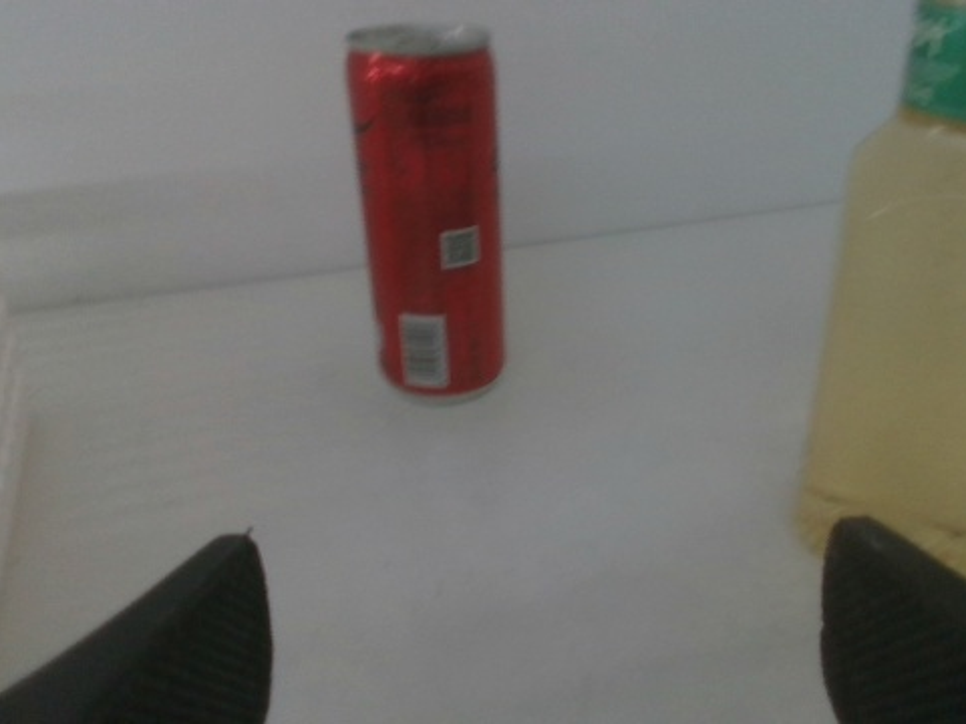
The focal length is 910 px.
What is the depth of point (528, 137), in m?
0.52
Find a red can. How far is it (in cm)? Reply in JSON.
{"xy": [419, 67], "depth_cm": 30.2}
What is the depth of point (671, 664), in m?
0.28
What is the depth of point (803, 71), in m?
0.54
